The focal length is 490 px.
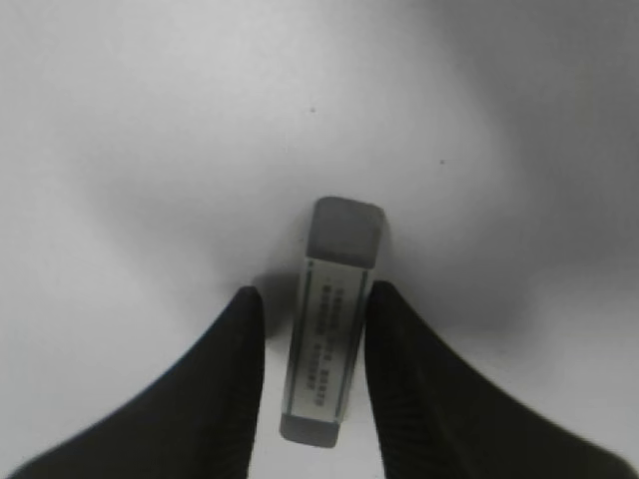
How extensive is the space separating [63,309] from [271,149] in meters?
0.07

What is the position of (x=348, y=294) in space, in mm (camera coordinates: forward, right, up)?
(107, 6, -16)

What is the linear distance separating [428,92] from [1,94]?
0.293 ft

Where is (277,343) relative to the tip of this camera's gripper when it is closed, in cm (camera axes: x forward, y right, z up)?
(0.4, -1.0, -0.6)

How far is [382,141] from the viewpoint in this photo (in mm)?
101

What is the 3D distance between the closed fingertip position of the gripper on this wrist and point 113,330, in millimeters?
53

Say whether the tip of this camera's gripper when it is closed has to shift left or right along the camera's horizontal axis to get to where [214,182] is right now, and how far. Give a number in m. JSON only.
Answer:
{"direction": "left", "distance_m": 0.023}

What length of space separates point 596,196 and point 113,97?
0.10 meters

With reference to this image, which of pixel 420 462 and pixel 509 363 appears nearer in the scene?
pixel 420 462

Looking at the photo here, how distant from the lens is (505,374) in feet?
0.40

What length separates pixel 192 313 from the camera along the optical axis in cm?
12.3

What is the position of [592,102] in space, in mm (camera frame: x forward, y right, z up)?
(94, 52, 23)

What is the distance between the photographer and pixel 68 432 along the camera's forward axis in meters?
0.14

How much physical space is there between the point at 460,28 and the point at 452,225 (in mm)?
40

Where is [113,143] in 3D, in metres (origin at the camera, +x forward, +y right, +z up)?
(0.107, -0.045, 0.017)

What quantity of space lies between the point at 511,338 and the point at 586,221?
0.108 ft

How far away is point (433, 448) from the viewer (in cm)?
6.3

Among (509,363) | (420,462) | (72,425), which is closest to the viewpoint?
(420,462)

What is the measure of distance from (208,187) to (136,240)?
23 millimetres

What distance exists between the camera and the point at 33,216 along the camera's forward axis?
116 millimetres

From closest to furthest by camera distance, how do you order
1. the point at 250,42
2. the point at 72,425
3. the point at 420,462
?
1. the point at 420,462
2. the point at 250,42
3. the point at 72,425

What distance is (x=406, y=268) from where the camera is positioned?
0.11m

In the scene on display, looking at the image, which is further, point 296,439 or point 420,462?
point 296,439

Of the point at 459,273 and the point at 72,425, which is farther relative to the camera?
the point at 72,425

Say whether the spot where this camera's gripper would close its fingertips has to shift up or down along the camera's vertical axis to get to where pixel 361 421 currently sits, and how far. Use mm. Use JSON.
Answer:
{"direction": "down", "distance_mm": 29}

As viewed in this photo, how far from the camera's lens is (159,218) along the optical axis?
0.371ft

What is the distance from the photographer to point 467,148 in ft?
0.33
